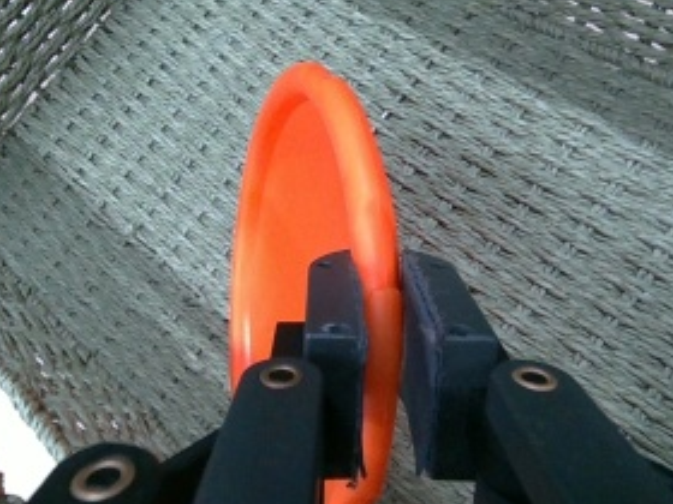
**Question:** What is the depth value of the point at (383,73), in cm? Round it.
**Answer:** 26

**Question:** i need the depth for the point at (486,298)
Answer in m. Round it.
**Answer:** 0.22

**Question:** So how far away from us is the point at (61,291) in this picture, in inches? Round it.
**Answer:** 10

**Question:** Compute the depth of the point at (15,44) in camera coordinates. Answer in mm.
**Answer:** 278

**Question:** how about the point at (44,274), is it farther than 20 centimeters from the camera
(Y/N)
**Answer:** Y.

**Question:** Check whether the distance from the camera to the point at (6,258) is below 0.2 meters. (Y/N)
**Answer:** N.

